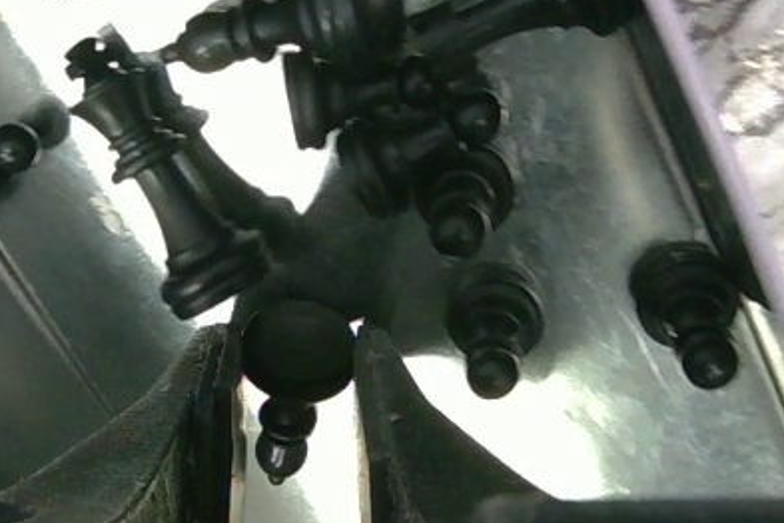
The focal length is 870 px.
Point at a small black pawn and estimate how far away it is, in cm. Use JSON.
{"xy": [683, 290], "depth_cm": 13.2}
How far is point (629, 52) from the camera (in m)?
0.13
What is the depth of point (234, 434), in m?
0.13
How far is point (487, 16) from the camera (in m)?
0.12
